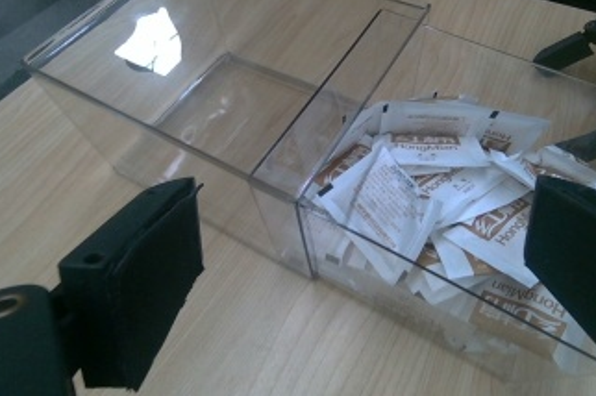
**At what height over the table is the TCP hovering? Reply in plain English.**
The drop is 161 mm.

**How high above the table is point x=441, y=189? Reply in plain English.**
Its height is 61 mm.

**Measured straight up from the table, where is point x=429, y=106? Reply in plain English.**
It's 72 mm up.

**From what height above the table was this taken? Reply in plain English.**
It's 261 mm up.

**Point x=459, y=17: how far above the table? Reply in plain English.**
Its height is 0 mm.

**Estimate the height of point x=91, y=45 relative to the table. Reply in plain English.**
Its height is 91 mm.

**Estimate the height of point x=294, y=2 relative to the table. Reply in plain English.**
Its height is 82 mm.

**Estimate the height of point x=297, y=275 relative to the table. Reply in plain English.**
It's 0 mm up.

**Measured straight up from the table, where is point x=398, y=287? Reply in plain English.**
Its height is 58 mm.

